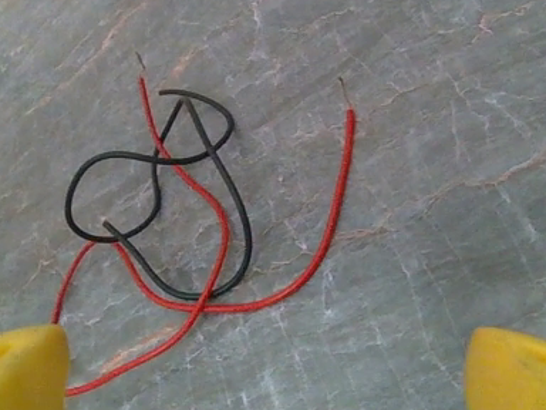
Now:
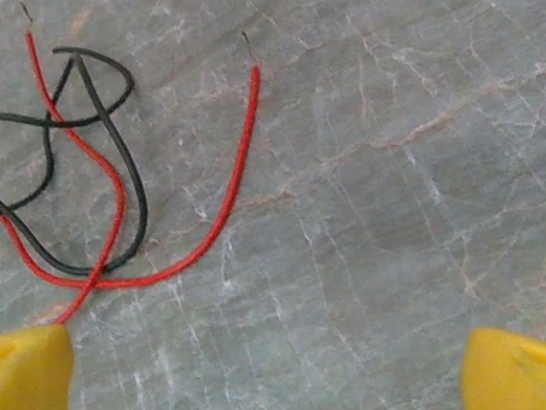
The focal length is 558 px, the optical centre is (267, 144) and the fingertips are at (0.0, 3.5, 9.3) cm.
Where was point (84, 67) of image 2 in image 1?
[193, 108]
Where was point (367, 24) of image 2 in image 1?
[458, 69]
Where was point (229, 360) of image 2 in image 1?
[332, 384]
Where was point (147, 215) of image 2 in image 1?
[251, 246]
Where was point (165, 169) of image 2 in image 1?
[266, 203]
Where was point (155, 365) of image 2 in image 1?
[261, 386]
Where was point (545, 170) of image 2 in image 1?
out of view
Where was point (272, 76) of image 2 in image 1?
[367, 117]
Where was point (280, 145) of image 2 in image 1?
[376, 183]
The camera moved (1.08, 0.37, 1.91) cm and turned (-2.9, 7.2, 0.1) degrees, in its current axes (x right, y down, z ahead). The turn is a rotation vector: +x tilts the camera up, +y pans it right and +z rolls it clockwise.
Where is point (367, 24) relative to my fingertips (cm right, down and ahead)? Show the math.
In image 1: (458, 69)
Lens distortion: small
Without the rotation = (458, 69) rotated by (2.9, -7.2, -0.1) degrees = (384, 43)
Shift in y = 43 - 24 = 19 px
Pixels from centre = 43 - 144 = -101 px
Depth = (focal length * move down - pixels from centre * move ahead) / shift = (558 * 0.37 - (-101) * 1.91) / 19 = (206.46 - (-192.91)) / 19 = 399.37 / 19 = 21.0 cm
Right of the camera = (x - centre x) * depth / focal length = (367 - 267) * 21.0 / 558 = 3.8 cm
Down from the camera = (y - centre y) * depth / focal length = (24 - 144) * 21.0 / 558 = -4.5 cm
From the fingertips = (right, down, depth) - fingertips = (3.8, -4.5, 21.0) - (0.0, 3.5, 9.3) = (3.8, -8.0, 11.7) cm
Between the fingers? no
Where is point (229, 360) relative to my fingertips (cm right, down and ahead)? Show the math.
In image 1: (332, 384)
Lens distortion: small
Without the rotation = (332, 384) rotated by (2.9, -7.2, -0.1) degrees = (261, 350)
Shift in x = 261 - 229 = 32 px
Pixels from centre = 261 - 267 = -6 px
Depth = (focal length * move right - pixels from centre * move ahead) / shift = (558 * 1.08 - (-6) * 1.91) / 32 = (602.64 - (-11.46)) / 32 = 614.1 / 32 = 19.2 cm
Right of the camera = (x - centre x) * depth / focal length = (229 - 267) * 19.2 / 558 = -1.3 cm
Down from the camera = (y - centre y) * depth / focal length = (360 - 144) * 19.2 / 558 = 7.4 cm
From the fingertips = (right, down, depth) - fingertips = (-1.3, 7.4, 19.2) - (0.0, 3.5, 9.3) = (-1.3, 3.9, 9.9) cm
Between the fingers? no
